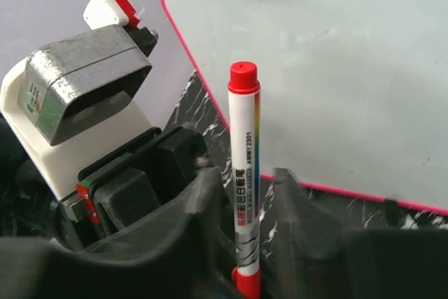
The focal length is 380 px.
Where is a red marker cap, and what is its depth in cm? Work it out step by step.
Position in the image: (243, 84)
Endpoints: (243, 61), (243, 93)
Span in pixels = 93 − 61 = 32 px
True span ≈ 1.1 cm
Depth = focal length × true span / span in pixels = 380 × 1.1 / 32 = 13.1 cm
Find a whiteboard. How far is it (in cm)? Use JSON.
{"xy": [355, 3], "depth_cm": 29.2}
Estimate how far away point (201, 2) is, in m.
0.408
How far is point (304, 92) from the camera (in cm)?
38.9
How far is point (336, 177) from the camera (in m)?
0.433
